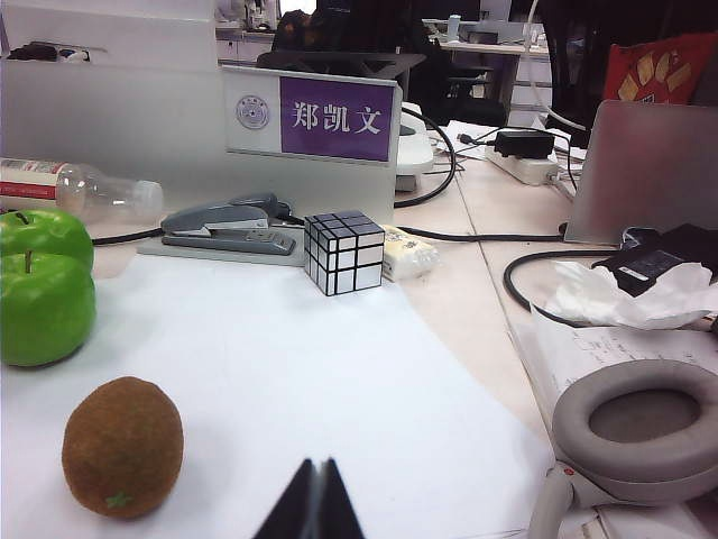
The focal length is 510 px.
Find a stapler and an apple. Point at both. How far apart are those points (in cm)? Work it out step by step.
Stapler: pixel (236, 225), depth: about 52.7 cm
Apple: pixel (48, 286), depth: about 33.9 cm
Gap in the image plane: about 9.4 cm
Depth gap = 52.7 - 33.9 = 18.8 cm
Distance = sqrt(gap in the image plane^2 + depth gap^2) = sqrt(9.4^2 + 18.8^2) = 21.0 cm
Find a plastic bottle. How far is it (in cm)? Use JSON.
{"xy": [79, 190], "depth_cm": 55.7}
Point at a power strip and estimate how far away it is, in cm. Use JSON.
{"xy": [530, 171], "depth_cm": 80.3}
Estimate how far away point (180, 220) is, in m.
0.528
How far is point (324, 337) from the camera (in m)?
0.410
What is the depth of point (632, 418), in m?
0.291
